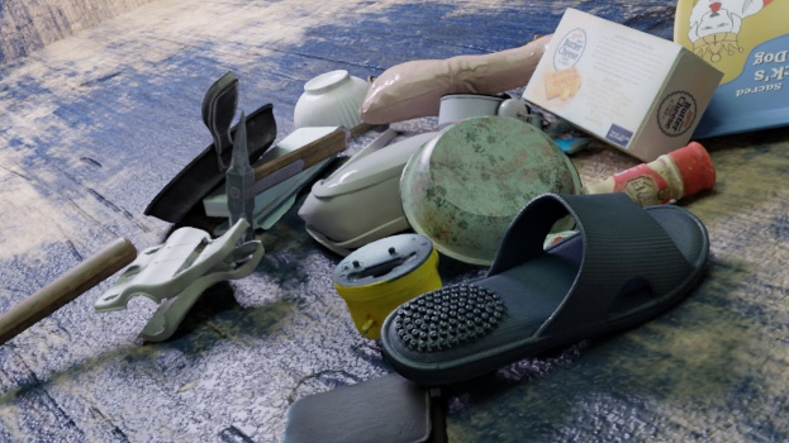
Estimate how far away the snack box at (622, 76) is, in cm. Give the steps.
Endpoints: (546, 45), (698, 122)
Physical span ≈ 16.0 cm
Span in pixels = √((698 - 546)² + (122 - 45)²) = 170 px
Focal length ≈ 1160 px
Depth = focal length × physical span / span in pixels = 1160 × 16.0 / 170 = 109.2 cm
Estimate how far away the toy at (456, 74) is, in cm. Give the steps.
Endpoints: (363, 101), (536, 67)
Physical span ≈ 19.6 cm
Span in pixels = √((536 - 363)² + (101 - 67)²) = 176 px
Depth = focal length × physical span / span in pixels = 1160 × 19.6 / 176 = 129.2 cm
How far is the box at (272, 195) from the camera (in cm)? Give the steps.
Endpoints: (222, 217), (337, 127)
Physical span ≈ 16.2 cm
Span in pixels = √((337 - 222)² + (217 - 127)²) = 146 px
Depth = focal length × physical span / span in pixels = 1160 × 16.2 / 146 = 128.7 cm
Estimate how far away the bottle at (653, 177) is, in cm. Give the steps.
Endpoints: (586, 193), (704, 147)
Physical span ≈ 10.5 cm
Span in pixels = √((704 - 586)² + (193 - 147)²) = 127 px
Depth = focal length × physical span / span in pixels = 1160 × 10.5 / 127 = 95.9 cm
